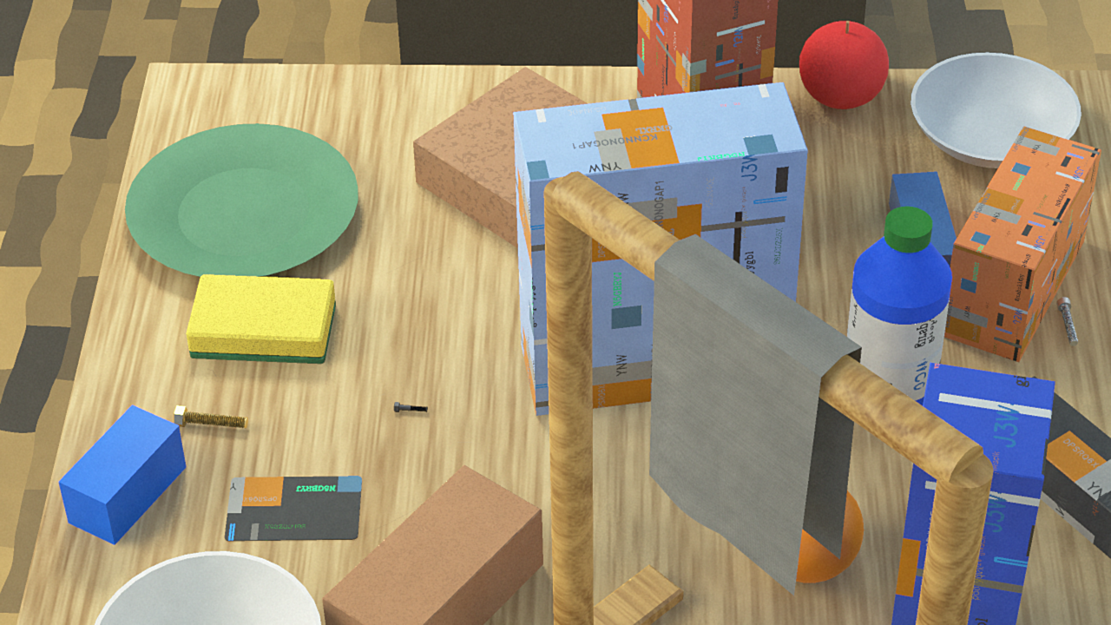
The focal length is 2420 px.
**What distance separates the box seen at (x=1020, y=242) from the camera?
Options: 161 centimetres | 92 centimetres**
161 centimetres

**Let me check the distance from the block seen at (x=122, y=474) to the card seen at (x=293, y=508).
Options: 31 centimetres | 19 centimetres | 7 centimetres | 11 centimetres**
11 centimetres

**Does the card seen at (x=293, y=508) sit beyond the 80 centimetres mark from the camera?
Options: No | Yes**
Yes

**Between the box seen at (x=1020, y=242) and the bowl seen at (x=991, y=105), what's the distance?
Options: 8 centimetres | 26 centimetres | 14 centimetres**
26 centimetres

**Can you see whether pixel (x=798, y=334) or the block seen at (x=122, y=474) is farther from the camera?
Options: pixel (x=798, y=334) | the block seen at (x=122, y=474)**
the block seen at (x=122, y=474)

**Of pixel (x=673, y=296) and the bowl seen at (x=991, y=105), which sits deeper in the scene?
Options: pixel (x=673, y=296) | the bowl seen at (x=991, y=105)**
the bowl seen at (x=991, y=105)

